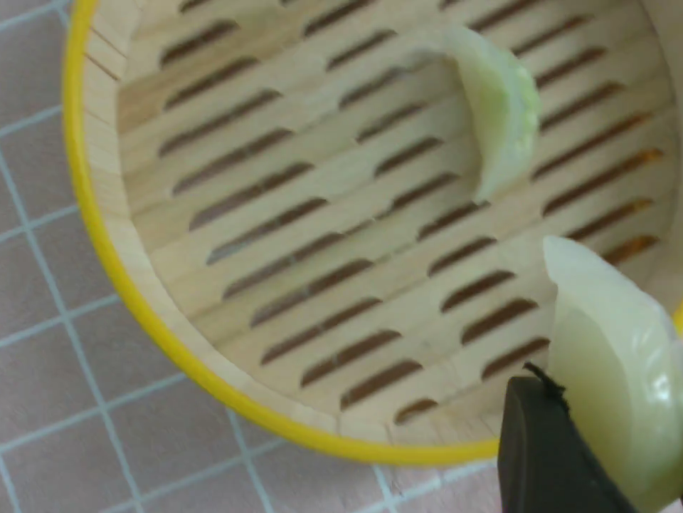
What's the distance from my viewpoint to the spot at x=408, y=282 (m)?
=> About 0.238 m.
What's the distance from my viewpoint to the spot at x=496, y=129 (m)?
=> About 0.239 m.
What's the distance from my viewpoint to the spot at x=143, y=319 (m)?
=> About 0.204 m.
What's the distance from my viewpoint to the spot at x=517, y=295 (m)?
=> About 0.238 m.
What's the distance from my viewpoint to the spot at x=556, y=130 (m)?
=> About 0.244 m.
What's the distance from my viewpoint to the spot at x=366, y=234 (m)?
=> About 0.240 m.
